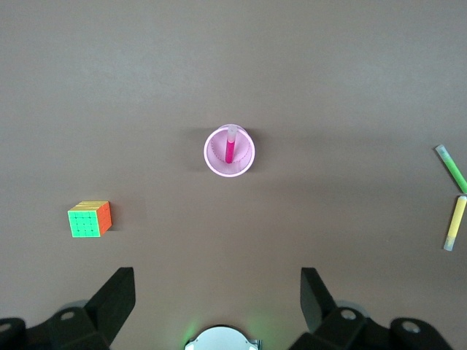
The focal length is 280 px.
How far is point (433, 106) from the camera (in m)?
0.572
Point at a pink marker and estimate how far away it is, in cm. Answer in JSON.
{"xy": [232, 127], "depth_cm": 48.5}
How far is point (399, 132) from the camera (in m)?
0.586
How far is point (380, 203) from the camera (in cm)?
62.4
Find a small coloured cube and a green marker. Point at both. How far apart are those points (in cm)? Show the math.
Small coloured cube: pixel (90, 218), depth ≈ 57.5 cm
Green marker: pixel (441, 151), depth ≈ 59.1 cm
Difference across the image ≈ 74.5 cm
Depth difference = 59.1 − 57.5 = 1.6 cm
Distance = √(difference across the image² + depth difference²) = √(74.5² + 1.6²) = 74.5 cm
